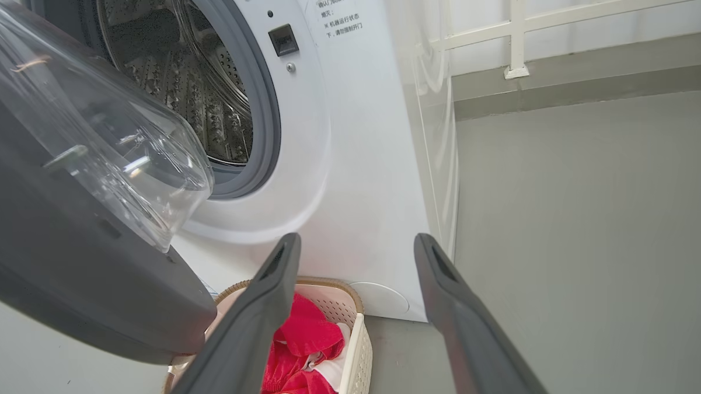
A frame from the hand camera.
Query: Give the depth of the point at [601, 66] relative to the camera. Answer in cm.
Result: 80.4 centimetres
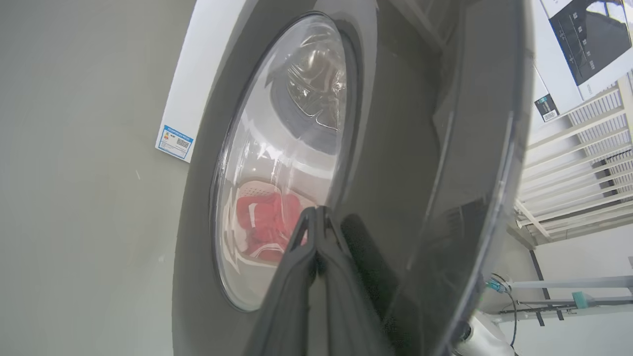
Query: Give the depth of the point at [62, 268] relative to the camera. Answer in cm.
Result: 45.0 centimetres
